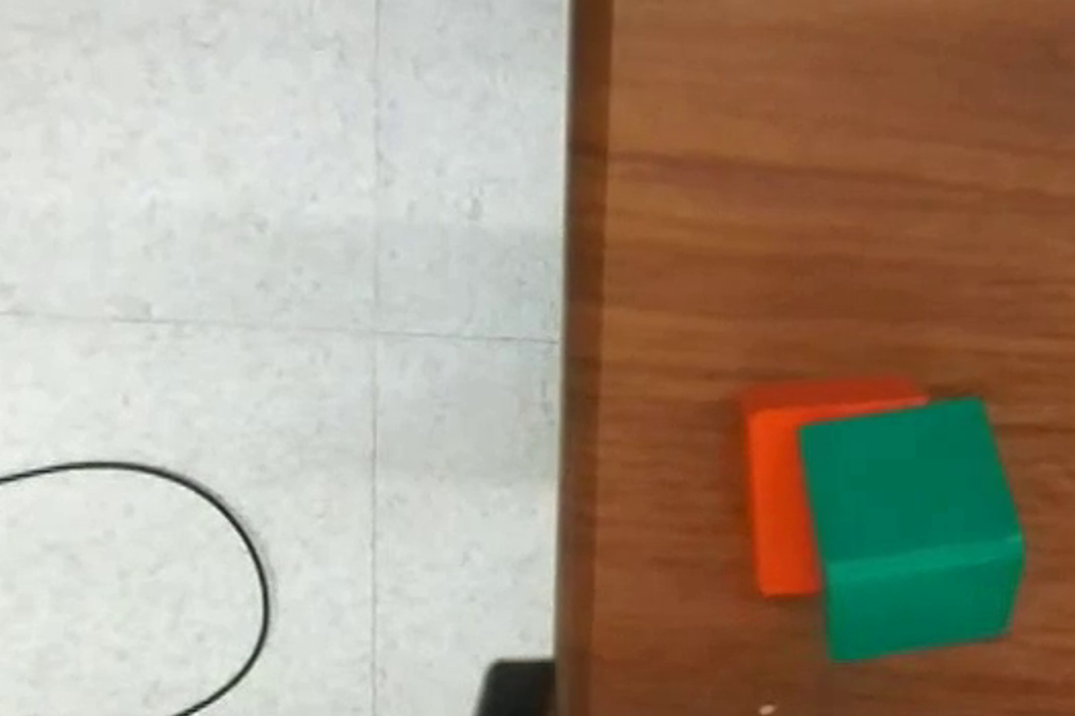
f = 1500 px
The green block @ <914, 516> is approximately 3.0 centimeters in width.
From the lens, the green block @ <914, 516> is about 22.6 centimeters away.
